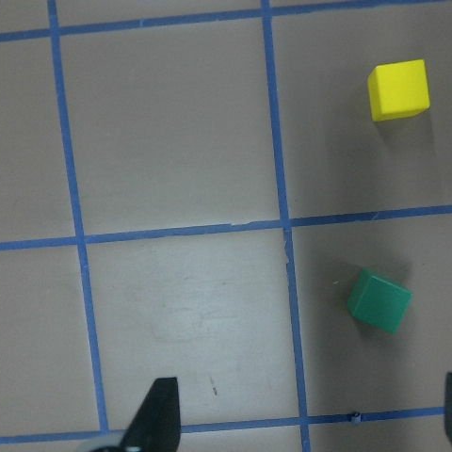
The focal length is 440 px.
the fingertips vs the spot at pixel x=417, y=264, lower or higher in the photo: Lower.
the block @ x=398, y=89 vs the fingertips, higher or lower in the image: Higher.
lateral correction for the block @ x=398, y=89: Right.
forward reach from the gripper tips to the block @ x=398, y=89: 11.8 inches.
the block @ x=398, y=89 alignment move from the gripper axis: 4.3 inches right, 6.4 inches up.
